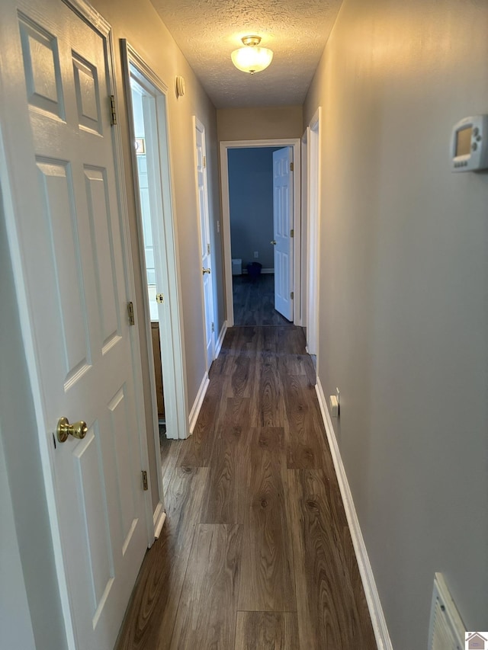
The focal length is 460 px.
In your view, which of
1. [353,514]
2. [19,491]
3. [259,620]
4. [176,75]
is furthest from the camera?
[176,75]

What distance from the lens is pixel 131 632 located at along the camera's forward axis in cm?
165

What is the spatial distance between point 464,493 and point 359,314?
1.12m

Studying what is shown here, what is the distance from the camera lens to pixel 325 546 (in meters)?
2.03

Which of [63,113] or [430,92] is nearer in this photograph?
[430,92]

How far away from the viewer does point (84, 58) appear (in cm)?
137

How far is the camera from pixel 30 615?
1046 mm

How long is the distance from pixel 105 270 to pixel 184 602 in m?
1.30

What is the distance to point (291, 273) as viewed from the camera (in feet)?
17.8

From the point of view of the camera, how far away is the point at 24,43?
1045mm

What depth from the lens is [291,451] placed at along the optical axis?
2.84m

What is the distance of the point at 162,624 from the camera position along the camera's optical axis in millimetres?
1685

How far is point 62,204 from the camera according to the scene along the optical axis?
4.00 ft

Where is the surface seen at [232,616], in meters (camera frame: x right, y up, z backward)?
(-0.04, -1.09, -1.72)

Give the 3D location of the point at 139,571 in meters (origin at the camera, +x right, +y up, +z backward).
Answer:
(-0.43, -1.02, -1.90)

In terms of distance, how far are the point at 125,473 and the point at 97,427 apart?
0.35m

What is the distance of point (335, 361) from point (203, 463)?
99cm

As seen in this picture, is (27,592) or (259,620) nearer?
(27,592)

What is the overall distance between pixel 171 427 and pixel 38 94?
89.0 inches

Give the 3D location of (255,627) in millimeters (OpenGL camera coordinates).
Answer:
(40, -1098, -1667)

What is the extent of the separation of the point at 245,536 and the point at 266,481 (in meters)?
0.45

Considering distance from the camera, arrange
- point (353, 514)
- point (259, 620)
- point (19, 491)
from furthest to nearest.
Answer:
point (353, 514) → point (259, 620) → point (19, 491)

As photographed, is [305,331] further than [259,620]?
Yes
